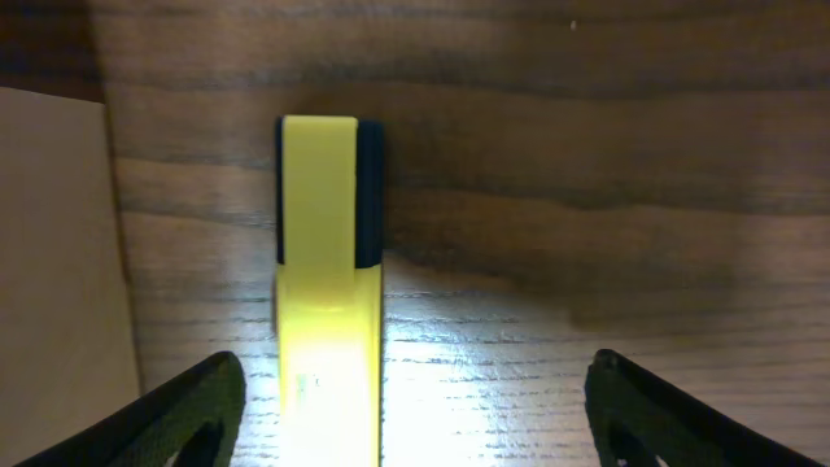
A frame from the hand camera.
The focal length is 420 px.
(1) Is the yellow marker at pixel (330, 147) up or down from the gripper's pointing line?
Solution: Shift up.
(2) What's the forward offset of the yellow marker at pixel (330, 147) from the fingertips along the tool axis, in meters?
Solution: Roughly 0.014 m ahead of the tips.
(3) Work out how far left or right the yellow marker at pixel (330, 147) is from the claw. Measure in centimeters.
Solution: 1.7 cm to the left, approximately.
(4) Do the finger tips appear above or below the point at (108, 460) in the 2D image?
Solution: The finger tips appear above the point at (108, 460) in the 2D image.
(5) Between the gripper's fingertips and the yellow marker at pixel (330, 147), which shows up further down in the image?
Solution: In the image, the gripper's fingertips appear further down.
